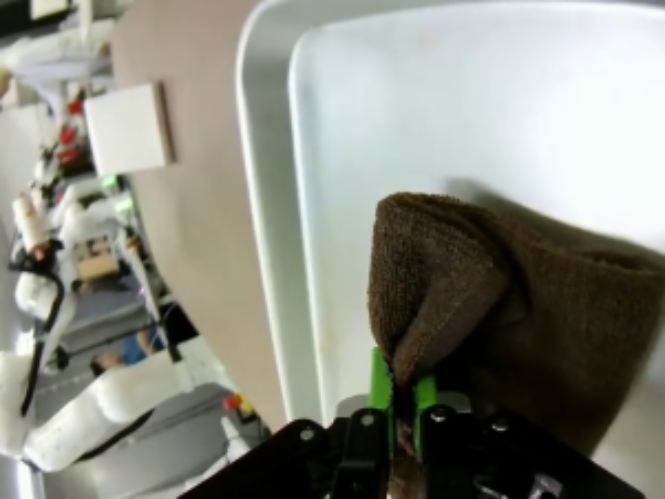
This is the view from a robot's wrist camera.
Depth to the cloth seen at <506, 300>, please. Around 4.4 in
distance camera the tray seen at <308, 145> Around 8.3 in
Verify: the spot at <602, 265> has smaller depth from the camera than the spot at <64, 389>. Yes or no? Yes
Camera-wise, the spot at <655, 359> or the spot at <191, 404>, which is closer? The spot at <655, 359>
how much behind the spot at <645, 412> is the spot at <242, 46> Around 3.7 in
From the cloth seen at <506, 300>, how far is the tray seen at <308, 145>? Around 5.4 in
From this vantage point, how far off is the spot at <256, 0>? Around 8.2 in
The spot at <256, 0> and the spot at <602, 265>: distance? Around 8.9 in
